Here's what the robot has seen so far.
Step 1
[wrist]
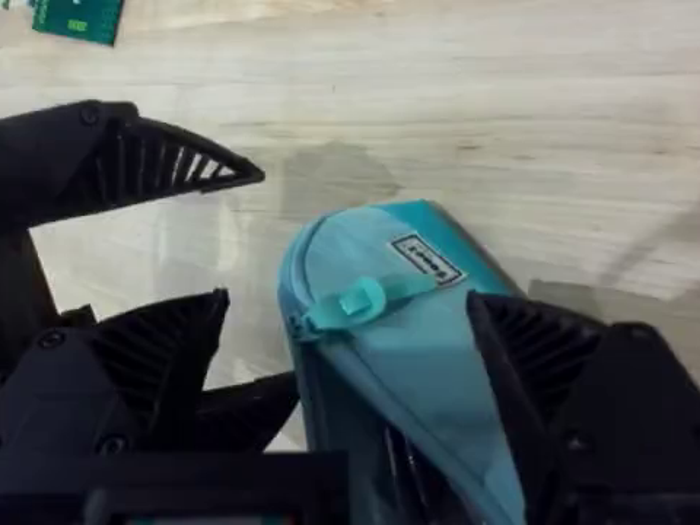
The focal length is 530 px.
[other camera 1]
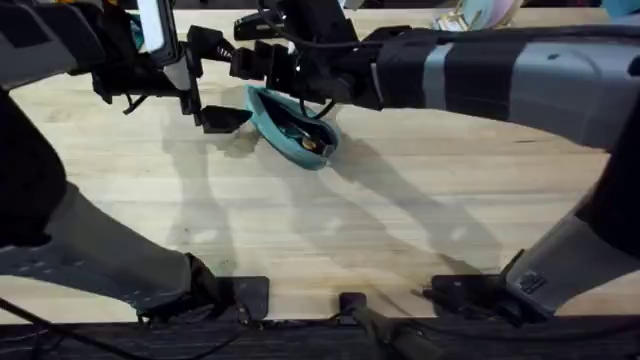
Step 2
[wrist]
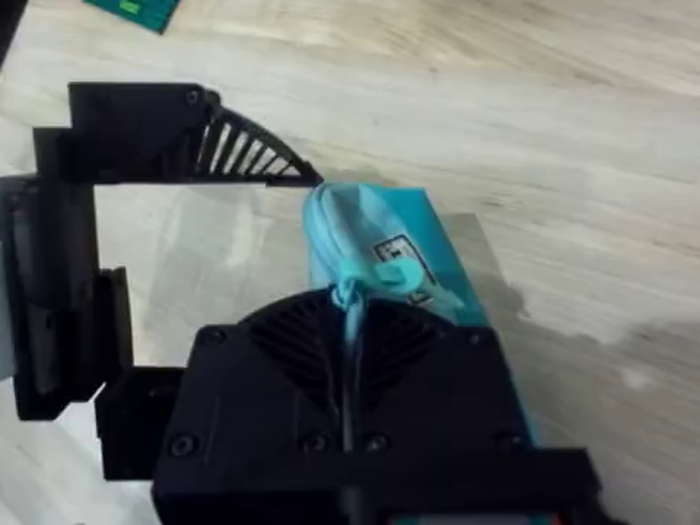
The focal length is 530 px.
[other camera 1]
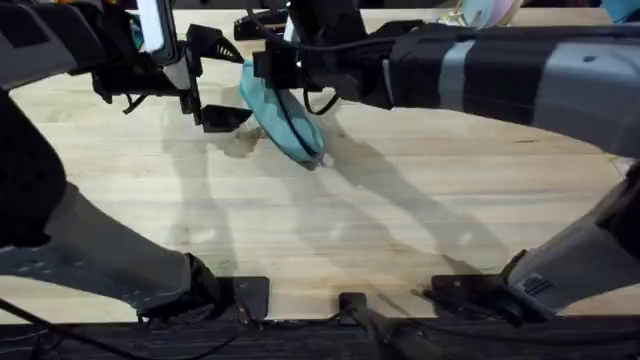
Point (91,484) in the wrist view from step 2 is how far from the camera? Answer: Point (91,484) in the wrist view from step 2 sits 42.3 centimetres from the camera.
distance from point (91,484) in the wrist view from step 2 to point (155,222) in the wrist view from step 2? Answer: The 3D distance between point (91,484) in the wrist view from step 2 and point (155,222) in the wrist view from step 2 comes to 21.7 centimetres.
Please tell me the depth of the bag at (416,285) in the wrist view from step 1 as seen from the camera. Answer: The depth of the bag at (416,285) in the wrist view from step 1 is 22.9 centimetres.
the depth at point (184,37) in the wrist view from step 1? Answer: The distance from the camera to point (184,37) in the wrist view from step 1 is 42.2 centimetres.
